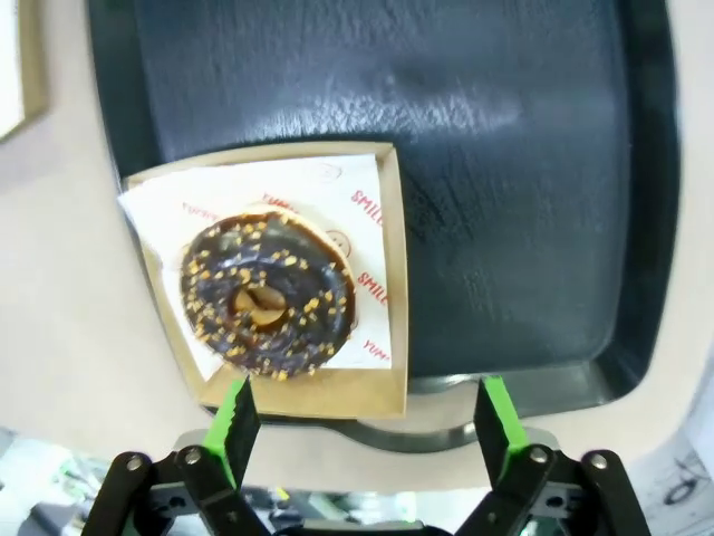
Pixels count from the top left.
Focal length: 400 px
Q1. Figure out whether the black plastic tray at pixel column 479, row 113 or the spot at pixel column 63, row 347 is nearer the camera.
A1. black plastic tray at pixel column 479, row 113

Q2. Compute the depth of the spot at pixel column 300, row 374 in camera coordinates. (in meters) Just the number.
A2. 0.212

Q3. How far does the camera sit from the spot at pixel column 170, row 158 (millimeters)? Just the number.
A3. 200

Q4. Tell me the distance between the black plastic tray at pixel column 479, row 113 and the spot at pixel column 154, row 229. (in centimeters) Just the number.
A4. 16.9

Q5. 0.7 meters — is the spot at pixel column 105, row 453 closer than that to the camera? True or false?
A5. True

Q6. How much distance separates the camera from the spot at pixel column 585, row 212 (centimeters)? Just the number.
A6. 19.0

